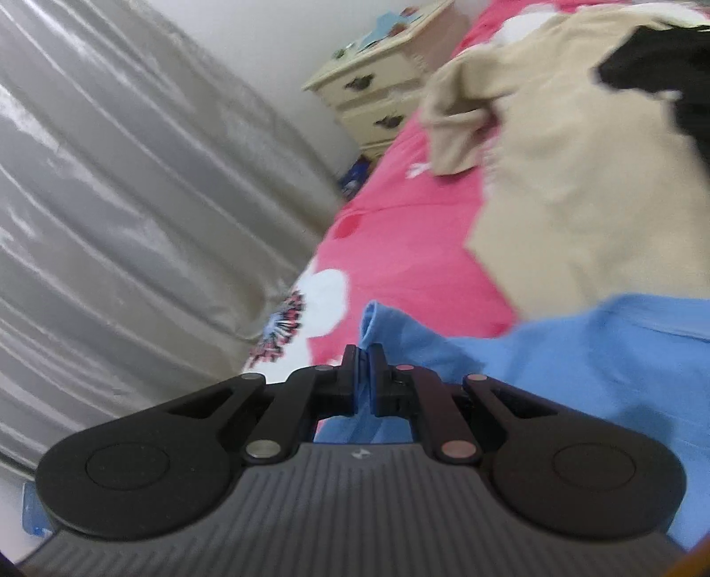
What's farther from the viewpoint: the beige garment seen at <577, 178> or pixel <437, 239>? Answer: pixel <437, 239>
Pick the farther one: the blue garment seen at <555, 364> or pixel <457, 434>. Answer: blue garment seen at <555, 364>
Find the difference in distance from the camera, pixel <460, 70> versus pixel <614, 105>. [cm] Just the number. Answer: 13.5
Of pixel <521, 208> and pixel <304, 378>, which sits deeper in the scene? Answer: pixel <521, 208>
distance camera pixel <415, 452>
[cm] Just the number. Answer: 5.5
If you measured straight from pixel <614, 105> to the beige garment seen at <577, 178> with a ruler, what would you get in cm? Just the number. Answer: 7.0
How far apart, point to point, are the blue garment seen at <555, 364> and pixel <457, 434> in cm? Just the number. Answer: 16.4
